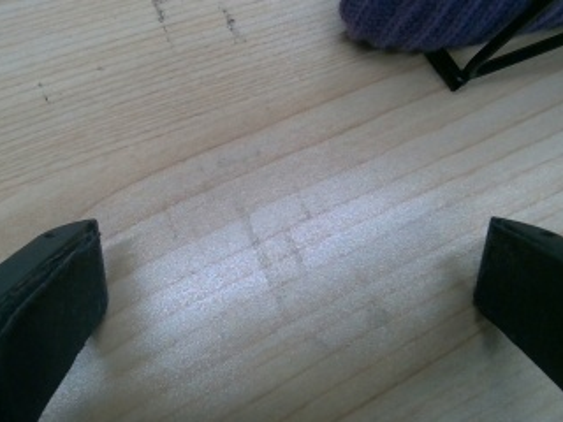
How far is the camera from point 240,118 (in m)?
0.12

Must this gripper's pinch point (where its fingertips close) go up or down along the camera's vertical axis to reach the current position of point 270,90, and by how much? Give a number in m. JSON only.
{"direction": "up", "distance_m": 0.045}

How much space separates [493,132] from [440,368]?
0.232 feet

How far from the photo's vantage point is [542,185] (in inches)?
4.54

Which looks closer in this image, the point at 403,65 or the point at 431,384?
the point at 431,384

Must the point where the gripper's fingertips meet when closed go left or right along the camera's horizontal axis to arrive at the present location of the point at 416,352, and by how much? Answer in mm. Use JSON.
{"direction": "right", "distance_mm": 34}

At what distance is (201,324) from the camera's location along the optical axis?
9.7 centimetres

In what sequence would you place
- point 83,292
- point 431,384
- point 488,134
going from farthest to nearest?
1. point 488,134
2. point 431,384
3. point 83,292

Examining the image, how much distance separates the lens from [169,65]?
0.12m

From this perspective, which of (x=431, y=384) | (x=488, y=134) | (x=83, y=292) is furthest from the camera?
(x=488, y=134)

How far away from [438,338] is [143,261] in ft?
0.26

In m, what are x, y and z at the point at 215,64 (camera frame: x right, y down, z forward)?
(-0.022, -0.048, 0.122)

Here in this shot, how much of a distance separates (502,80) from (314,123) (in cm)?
6.3

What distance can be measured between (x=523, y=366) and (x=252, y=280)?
0.232 feet

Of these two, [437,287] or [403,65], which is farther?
[403,65]

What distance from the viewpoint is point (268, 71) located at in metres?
0.12

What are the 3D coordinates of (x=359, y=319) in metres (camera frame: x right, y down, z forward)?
(0.020, 0.028, 0.101)

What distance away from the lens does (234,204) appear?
108 millimetres

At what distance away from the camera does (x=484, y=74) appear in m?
0.12

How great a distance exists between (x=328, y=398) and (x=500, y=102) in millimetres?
102

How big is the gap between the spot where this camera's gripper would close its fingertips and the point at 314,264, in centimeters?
1.5

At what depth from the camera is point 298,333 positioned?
9.8 centimetres

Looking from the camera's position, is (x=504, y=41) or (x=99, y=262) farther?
(x=504, y=41)

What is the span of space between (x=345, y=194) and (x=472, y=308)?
0.04 meters

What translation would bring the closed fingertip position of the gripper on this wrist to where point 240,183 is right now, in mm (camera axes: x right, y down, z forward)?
(-12, -15, -4)

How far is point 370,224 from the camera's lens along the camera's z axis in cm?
10.8

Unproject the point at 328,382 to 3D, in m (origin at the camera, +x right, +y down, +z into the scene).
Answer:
(0.011, 0.042, 0.095)
